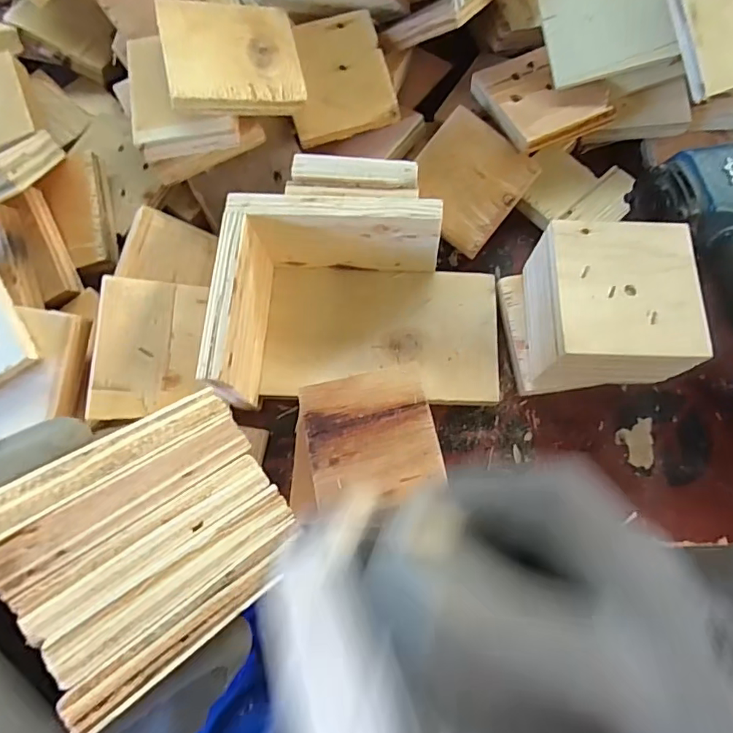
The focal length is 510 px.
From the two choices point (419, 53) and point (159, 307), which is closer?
point (159, 307)

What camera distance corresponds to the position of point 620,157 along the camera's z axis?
1.387ft

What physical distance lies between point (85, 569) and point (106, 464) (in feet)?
0.110

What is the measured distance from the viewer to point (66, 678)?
16.0 centimetres

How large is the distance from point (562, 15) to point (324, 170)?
22.0 cm

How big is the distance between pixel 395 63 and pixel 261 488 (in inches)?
14.63

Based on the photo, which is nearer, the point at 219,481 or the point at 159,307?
the point at 219,481

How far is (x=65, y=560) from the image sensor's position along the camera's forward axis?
0.172 m

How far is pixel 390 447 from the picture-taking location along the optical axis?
1.123ft

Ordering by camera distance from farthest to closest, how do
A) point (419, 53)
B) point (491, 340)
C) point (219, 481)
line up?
point (419, 53) → point (491, 340) → point (219, 481)

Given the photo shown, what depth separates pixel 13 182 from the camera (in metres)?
0.332

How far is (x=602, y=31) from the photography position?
355 mm

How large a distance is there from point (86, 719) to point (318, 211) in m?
0.270

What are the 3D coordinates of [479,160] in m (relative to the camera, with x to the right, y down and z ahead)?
(0.090, -0.163, 0.385)

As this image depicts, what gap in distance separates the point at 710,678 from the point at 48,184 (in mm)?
472

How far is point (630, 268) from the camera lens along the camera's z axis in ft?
1.002

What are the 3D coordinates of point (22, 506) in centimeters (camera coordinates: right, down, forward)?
(-10.8, 4.4, 17.2)

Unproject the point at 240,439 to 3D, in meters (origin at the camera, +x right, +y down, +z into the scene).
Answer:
(-0.050, 0.029, 0.210)

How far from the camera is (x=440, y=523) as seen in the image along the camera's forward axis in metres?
0.167

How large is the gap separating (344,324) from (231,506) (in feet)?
0.694

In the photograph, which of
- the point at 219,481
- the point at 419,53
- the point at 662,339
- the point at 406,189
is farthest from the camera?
the point at 419,53

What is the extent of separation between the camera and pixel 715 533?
35.0 centimetres

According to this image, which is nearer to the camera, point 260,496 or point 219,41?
point 260,496
